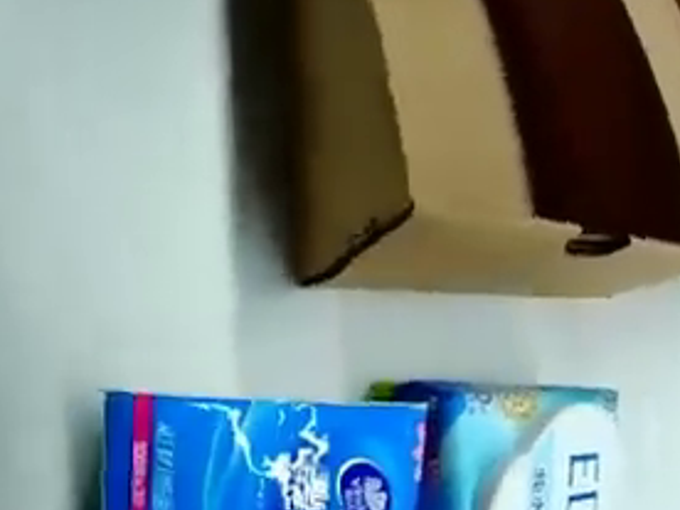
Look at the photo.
the spot at (370, 146) observed depth (meters): 0.142
the spot at (673, 432) → the spot at (459, 336) length (meters): 0.175
distance camera to the spot at (673, 432) (meters): 0.250
more remote of the spot at (619, 126) and the spot at (274, 252): spot at (619, 126)
true distance the spot at (407, 65) to the spot at (370, 146) (meters): 0.097
the spot at (277, 55) range from camera (meters): 0.199
Euclidean distance the spot at (274, 252) to the spot at (619, 126) (meters): 0.168
